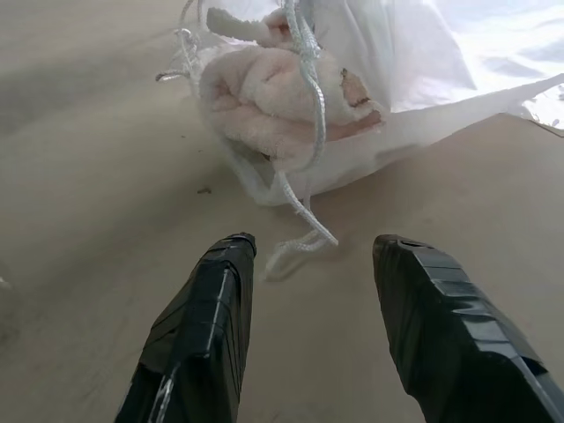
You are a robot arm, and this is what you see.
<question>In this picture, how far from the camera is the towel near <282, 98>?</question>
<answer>163mm</answer>
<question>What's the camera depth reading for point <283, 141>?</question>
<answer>171mm</answer>
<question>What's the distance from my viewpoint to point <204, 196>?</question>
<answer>197mm</answer>
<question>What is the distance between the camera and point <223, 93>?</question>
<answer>195mm</answer>
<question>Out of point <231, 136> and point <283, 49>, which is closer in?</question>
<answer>point <283, 49></answer>
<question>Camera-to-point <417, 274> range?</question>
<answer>72mm</answer>
